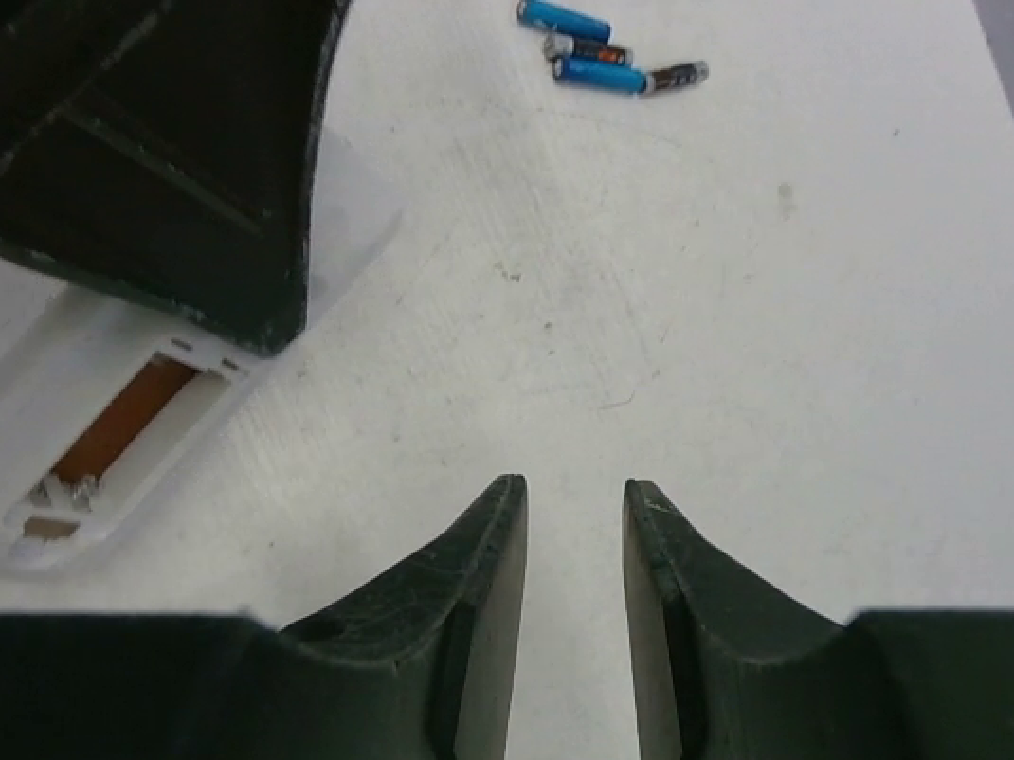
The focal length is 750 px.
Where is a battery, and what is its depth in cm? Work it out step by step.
Location: (535, 12)
Opposite edges: (518, 7), (608, 37)
Apparent span = sqrt((608 - 518)^2 + (37 - 7)^2) = 95 px
Actual span: about 4.4 cm
Distance from the camera = focal length * actual span / apparent span = 750 * 4.4 / 95 = 34.7 cm
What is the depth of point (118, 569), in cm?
22.2
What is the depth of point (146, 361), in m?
0.156
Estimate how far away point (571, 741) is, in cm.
28.9
